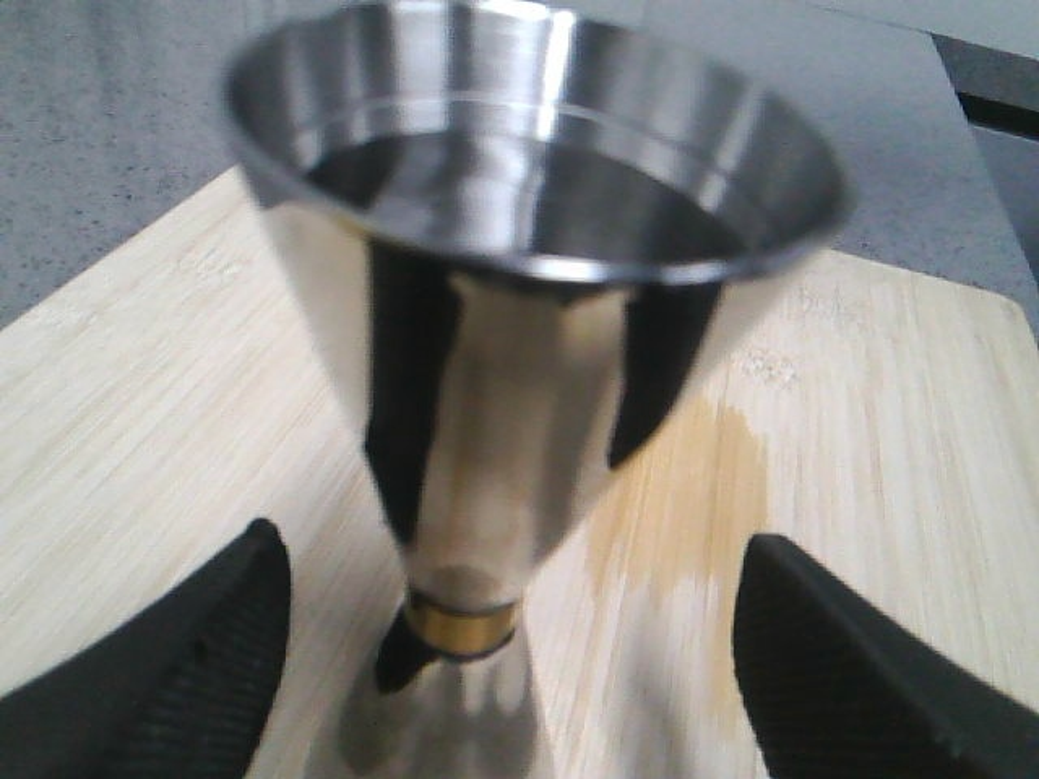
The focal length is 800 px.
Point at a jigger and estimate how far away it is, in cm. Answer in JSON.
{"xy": [536, 210], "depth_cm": 8.8}
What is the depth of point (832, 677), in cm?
8.7
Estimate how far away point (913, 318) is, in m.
0.271
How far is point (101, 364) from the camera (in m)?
0.198
